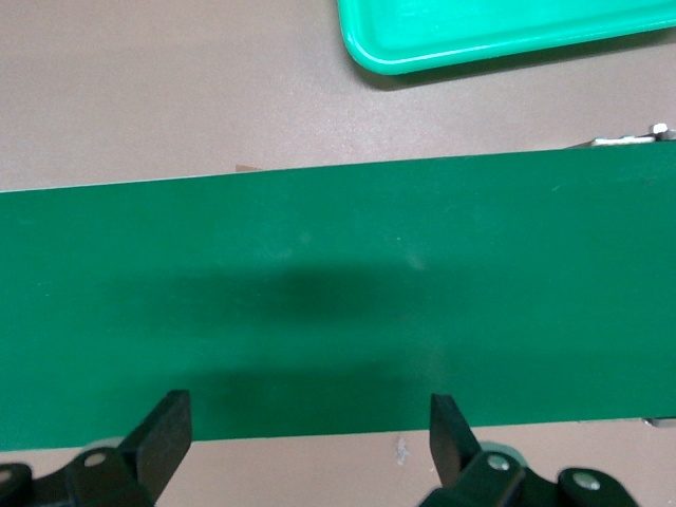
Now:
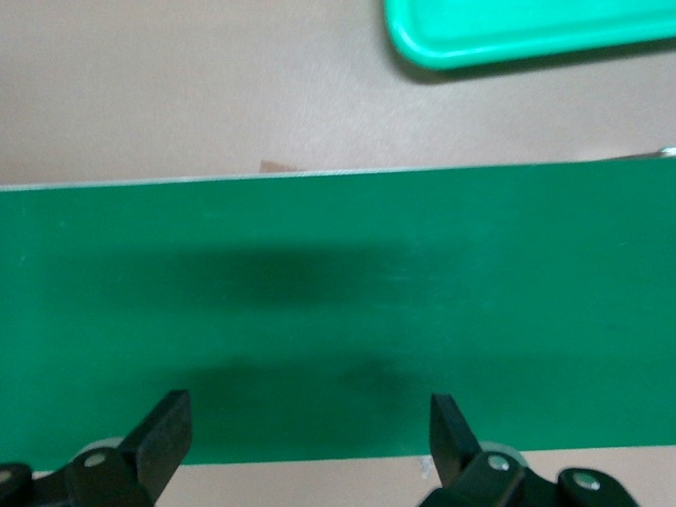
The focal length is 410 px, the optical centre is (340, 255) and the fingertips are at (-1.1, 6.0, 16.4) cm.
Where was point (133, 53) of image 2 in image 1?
[119, 72]
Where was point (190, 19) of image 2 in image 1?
[169, 39]
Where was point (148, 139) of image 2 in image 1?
[133, 148]
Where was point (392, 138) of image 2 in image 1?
[355, 140]
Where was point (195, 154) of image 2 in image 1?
[177, 161]
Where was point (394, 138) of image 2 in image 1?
[357, 140]
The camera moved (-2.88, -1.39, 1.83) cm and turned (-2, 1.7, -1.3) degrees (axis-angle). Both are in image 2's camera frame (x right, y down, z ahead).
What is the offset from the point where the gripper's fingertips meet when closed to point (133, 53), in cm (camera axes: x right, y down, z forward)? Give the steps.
Same point in image 1: (119, 72)
Lens distortion: small
Corrected for the turn = (119, 72) rotated by (2, -1.7, 1.3) degrees = (104, 46)
Shift in x = 104 - 133 = -29 px
Pixels from centre = 104 - 340 = -236 px
Depth = (focal length * move right - pixels from centre * move ahead) / shift = (410 * (-2.88) - (-236) * 1.83) / (-29) = (-1180.8 - (-431.88)) / (-29) = -748.92 / (-29) = 25.8 cm
Right of the camera: about -13.2 cm
Down from the camera: about -12.9 cm
Offset = (right, down, depth) - fingertips = (-13.2, -12.9, 25.8) - (-1.1, 6.0, 16.4) = (-12.1, -18.9, 9.4) cm
Between the fingers? no
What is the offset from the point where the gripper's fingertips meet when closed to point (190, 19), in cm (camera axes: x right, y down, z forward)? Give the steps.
Same point in image 1: (169, 39)
Lens distortion: small
Corrected for the turn = (169, 39) rotated by (2, -1.7, 1.3) degrees = (156, 13)
Shift in x = 156 - 190 = -34 px
Pixels from centre = 156 - 340 = -184 px
Depth = (focal length * move right - pixels from centre * move ahead) / shift = (410 * (-2.88) - (-184) * 1.83) / (-34) = (-1180.8 - (-336.72)) / (-34) = -844.08 / (-34) = 24.8 cm
Right of the camera: about -9.2 cm
Down from the camera: about -14.4 cm
Offset = (right, down, depth) - fingertips = (-9.2, -14.4, 24.8) - (-1.1, 6.0, 16.4) = (-8.1, -20.4, 8.4) cm
Between the fingers? no
